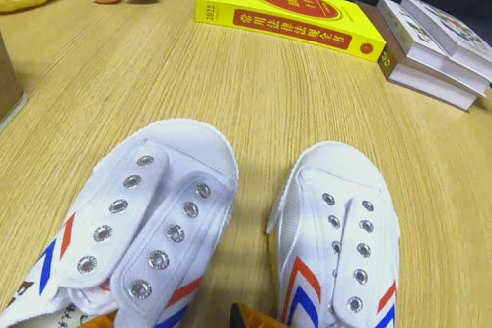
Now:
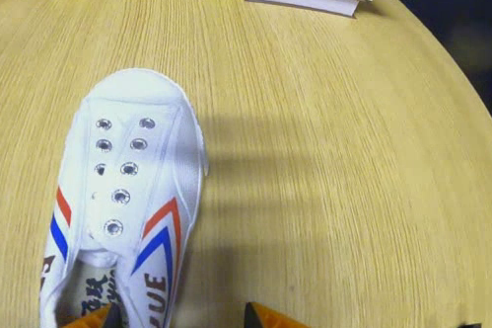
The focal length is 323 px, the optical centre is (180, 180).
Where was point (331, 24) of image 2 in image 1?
[452, 117]
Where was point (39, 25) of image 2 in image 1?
[195, 57]
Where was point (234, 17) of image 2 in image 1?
[381, 95]
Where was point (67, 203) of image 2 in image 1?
[316, 283]
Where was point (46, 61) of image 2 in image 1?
[214, 102]
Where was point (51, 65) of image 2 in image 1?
[221, 108]
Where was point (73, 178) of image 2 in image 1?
[318, 256]
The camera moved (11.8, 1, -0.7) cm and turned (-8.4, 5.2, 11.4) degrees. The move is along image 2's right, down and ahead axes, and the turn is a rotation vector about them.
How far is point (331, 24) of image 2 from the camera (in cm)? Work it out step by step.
Match in image 1: (452, 117)
Lens distortion: too large to triangulate
Estimated depth: about 33.3 cm
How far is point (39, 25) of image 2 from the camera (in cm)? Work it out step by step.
Match in image 1: (195, 57)
Lens distortion: too large to triangulate
Estimated depth: about 31.6 cm
